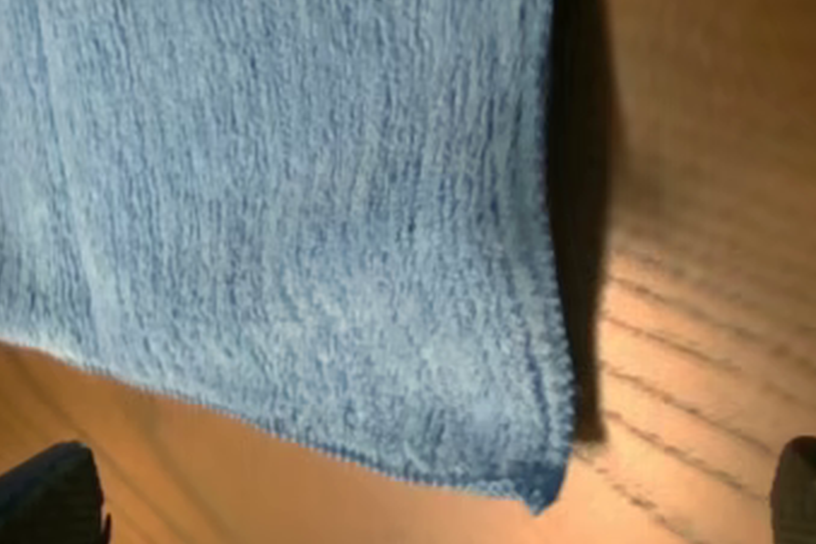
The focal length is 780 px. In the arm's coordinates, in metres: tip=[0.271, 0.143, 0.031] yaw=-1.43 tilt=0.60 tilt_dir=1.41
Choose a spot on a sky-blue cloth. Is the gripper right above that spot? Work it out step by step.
Sky-blue cloth: at (136, 20)
Spot straight below the gripper: (580, 361)
Gap right in the picture ≈ -0.107 m
Gap up in the picture ≈ 0.056 m
Picture right, in the arm's axes = (cos(yaw), sin(yaw)) = (cos(-1.43), sin(-1.43)) = (0.140, -0.990)
Picture up, in the arm's axes = (-sin(yaw), cos(yaw)) = (0.990, 0.140)
Move = gap right * picture right + gap up * picture up = -0.107 * (0.140, -0.990) + 0.056 * (0.990, 0.140) = (0.040, 0.114) m
Goal = tip + move = (0.271, 0.143) + (0.040, 0.114) = (0.311, 0.257) m
Length of the move = sqrt(0.040^2 + 0.114^2) = 0.121 m
Lined up (within 0.02 m)? 0.121 >= 0.02, so no
